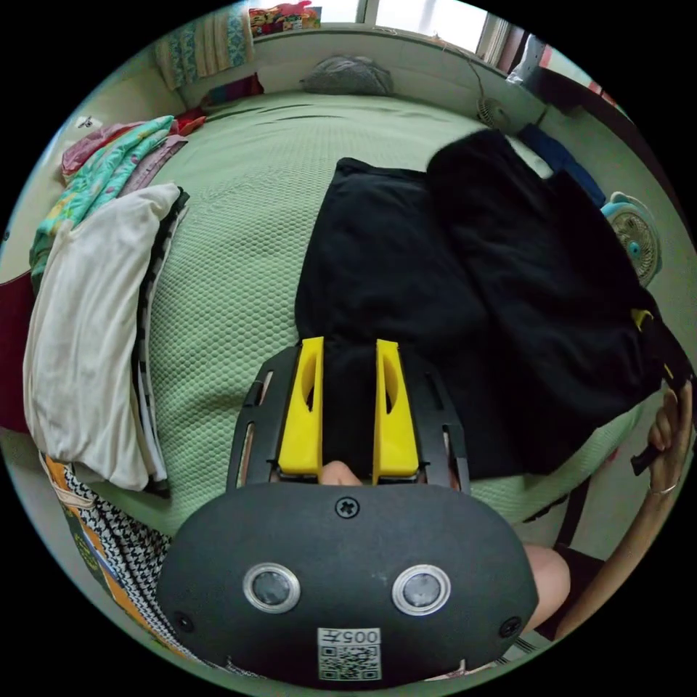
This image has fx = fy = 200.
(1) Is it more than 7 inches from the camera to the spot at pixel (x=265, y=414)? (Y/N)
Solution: N.
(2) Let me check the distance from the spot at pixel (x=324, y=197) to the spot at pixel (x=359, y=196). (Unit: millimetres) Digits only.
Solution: 38
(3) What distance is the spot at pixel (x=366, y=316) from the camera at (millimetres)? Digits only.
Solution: 160
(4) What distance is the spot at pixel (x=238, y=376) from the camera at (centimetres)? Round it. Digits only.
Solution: 15
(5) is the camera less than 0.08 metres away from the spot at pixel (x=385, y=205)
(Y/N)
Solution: N.
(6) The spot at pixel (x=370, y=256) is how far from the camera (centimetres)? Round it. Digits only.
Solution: 17
